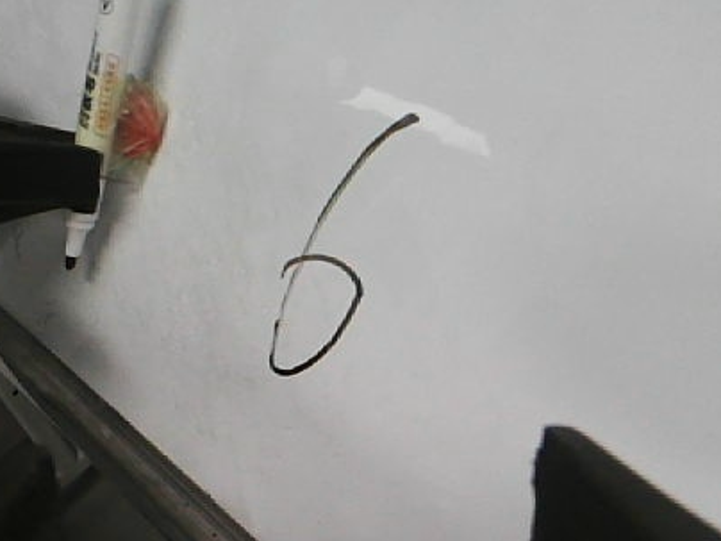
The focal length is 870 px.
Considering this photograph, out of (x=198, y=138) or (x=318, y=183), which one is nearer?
(x=318, y=183)

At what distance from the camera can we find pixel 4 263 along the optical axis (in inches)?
17.94

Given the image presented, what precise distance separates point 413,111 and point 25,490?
0.209 meters

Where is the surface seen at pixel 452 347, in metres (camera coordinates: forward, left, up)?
(0.276, -0.029, -0.024)

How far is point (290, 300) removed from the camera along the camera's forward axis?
321 millimetres

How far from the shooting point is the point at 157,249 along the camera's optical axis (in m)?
0.371

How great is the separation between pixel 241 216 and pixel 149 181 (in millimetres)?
63

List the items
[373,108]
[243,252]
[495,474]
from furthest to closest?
1. [243,252]
2. [373,108]
3. [495,474]

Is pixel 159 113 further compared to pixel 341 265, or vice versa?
pixel 159 113

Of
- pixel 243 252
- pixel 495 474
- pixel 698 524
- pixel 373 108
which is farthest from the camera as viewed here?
pixel 243 252

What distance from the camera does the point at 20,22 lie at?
44.5cm

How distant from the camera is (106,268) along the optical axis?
15.64 inches

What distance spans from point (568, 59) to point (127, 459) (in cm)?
24.9

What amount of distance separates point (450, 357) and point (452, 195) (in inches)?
2.00

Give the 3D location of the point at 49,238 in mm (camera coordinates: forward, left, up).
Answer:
(428, 156, 16)

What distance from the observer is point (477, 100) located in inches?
10.59

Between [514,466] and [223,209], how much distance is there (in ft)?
0.499

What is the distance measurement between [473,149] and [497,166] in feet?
0.033

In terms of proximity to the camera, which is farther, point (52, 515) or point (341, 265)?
point (341, 265)

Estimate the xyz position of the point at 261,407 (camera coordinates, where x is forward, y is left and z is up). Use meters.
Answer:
(0.332, 0.038, -0.053)

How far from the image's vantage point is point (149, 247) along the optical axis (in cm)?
37.6

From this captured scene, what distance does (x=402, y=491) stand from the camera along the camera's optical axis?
11.41 inches

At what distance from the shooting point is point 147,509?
1.247ft
